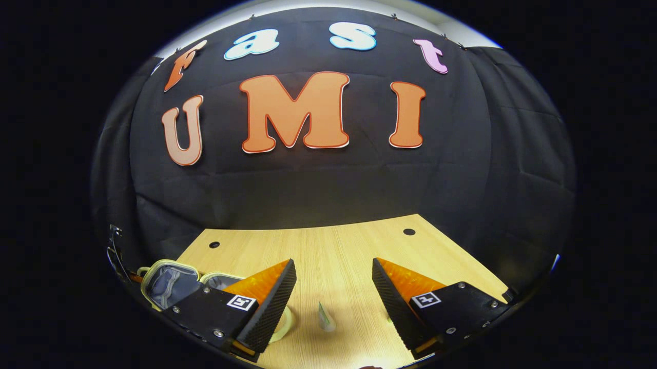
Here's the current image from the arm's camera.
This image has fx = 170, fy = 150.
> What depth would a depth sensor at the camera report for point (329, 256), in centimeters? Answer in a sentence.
In this image, the depth of point (329, 256) is roughly 54.0 cm.
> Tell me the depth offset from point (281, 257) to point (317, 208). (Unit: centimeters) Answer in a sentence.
The offset in depth of point (317, 208) relative to point (281, 257) is 14.3 cm.
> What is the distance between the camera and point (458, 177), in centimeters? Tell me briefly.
The distance from the camera to point (458, 177) is 64.9 cm.
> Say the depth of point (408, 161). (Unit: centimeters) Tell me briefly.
Point (408, 161) appears at a camera distance of 62.7 cm.
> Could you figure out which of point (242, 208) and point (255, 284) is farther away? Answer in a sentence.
From the camera's viewpoint, the farther of point (242, 208) and point (255, 284) is point (242, 208).
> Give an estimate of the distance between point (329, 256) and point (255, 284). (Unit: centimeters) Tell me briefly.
From point (329, 256) to point (255, 284) it is 48.8 cm.
